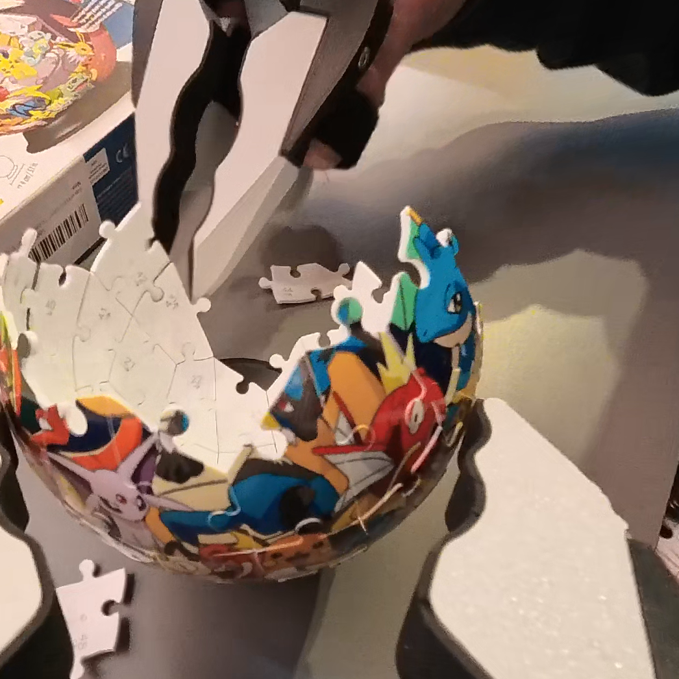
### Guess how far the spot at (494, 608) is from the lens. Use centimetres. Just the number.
7.0

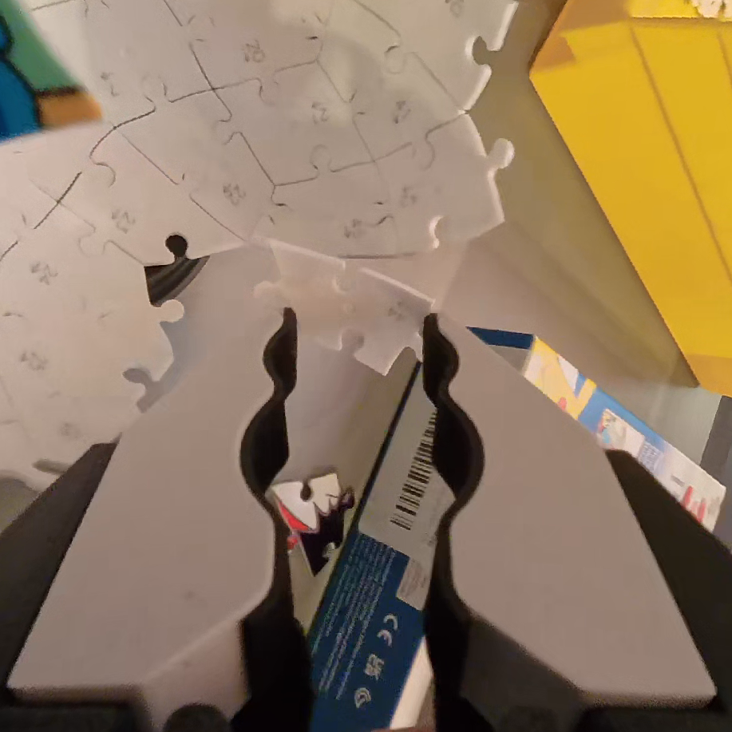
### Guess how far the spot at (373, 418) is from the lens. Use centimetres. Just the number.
23.4

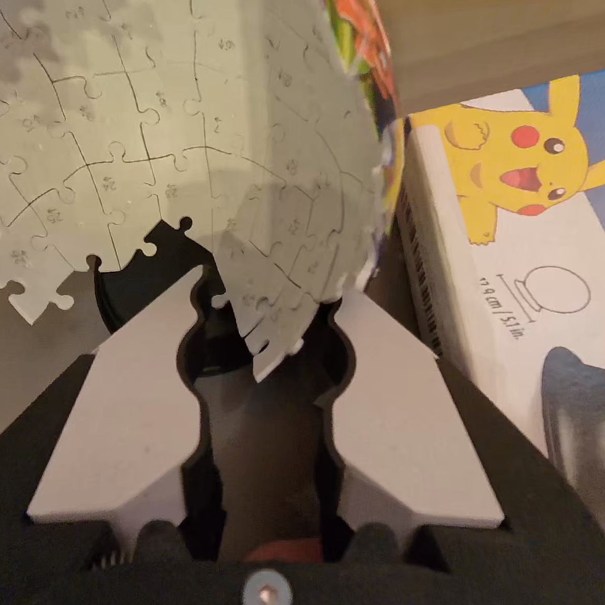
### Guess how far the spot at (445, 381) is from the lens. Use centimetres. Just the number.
9.0

